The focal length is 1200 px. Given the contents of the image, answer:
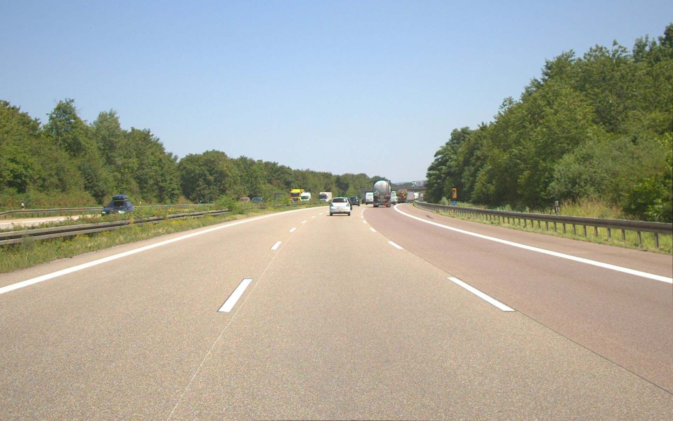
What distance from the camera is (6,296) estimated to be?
18768 millimetres

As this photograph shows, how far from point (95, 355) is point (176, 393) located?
2.46 m

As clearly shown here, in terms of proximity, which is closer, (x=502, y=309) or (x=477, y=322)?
(x=477, y=322)

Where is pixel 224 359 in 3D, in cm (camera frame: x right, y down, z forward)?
(-104, 144, 1137)

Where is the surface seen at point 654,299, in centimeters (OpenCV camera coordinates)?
(488, 140, 1832)

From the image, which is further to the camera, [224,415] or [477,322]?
[477,322]

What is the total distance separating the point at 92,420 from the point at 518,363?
4474 mm

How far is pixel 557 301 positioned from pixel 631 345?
210 inches

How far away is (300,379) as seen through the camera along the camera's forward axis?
10125 millimetres

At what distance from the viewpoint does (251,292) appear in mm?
19365

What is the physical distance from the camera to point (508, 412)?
8548 mm

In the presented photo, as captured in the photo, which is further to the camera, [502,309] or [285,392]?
[502,309]

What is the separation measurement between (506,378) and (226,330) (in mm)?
4576

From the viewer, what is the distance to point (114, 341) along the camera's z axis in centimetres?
1286

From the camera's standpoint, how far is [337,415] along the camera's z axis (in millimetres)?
8565

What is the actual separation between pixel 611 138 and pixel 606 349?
69536 mm

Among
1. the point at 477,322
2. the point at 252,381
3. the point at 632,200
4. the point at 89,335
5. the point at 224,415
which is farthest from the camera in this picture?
the point at 632,200

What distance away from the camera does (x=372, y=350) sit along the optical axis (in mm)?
12053

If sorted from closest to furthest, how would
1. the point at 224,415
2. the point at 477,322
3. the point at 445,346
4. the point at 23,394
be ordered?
1. the point at 224,415
2. the point at 23,394
3. the point at 445,346
4. the point at 477,322

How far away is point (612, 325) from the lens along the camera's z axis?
14.4 m

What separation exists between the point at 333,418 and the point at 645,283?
1394cm

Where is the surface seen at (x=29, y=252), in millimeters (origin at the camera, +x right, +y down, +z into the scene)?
(-7847, 1168, 30973)

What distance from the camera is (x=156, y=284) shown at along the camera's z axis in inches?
838
